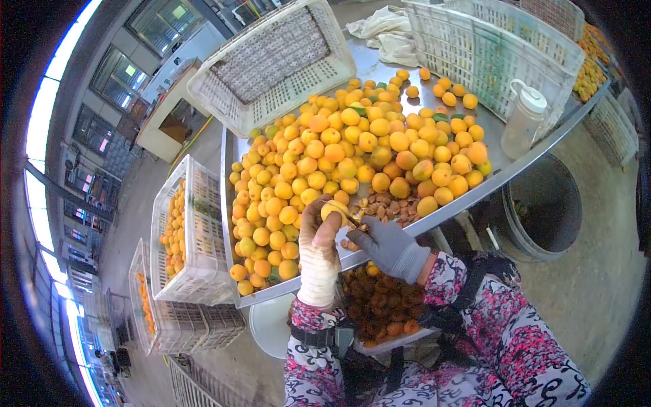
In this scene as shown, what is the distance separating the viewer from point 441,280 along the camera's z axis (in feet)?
0.757

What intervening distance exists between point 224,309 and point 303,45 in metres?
1.263

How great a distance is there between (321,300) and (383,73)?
2.344 feet

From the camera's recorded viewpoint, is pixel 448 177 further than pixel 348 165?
No

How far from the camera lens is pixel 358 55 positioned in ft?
2.276

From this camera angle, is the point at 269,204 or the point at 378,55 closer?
the point at 269,204

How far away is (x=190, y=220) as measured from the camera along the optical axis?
52.0 centimetres

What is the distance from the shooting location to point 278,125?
25.50 inches

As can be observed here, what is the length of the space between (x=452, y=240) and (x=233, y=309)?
106.4 centimetres

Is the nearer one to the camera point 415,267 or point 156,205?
point 415,267

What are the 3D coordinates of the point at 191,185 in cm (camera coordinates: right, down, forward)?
(-51.1, -6.8, 59.7)

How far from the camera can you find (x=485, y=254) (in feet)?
1.942

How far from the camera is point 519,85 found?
27.6 centimetres

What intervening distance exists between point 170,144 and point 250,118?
1.966 metres

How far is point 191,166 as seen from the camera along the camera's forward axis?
2.134ft

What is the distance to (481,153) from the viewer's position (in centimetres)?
34.6

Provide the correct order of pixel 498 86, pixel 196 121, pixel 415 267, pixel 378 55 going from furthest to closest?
pixel 196 121 → pixel 378 55 → pixel 498 86 → pixel 415 267

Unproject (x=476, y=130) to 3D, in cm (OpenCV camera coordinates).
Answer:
(33.8, -17.7, 39.5)

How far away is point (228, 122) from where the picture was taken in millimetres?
647

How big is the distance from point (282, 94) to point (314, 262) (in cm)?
73.8

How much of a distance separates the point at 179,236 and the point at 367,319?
0.660 m

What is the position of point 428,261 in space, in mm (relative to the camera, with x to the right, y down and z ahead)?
(124, 77, 255)

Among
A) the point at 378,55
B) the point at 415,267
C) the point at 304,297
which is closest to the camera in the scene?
the point at 415,267
